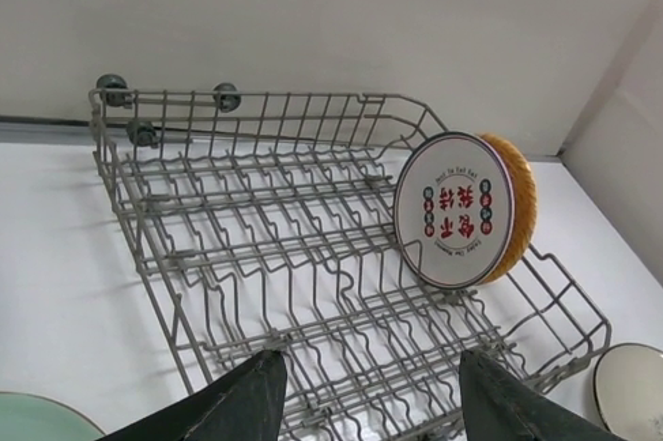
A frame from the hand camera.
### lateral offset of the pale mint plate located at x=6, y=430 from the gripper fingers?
274 millimeters left

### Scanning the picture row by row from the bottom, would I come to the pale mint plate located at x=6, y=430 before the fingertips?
yes

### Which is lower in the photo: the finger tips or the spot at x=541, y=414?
the spot at x=541, y=414

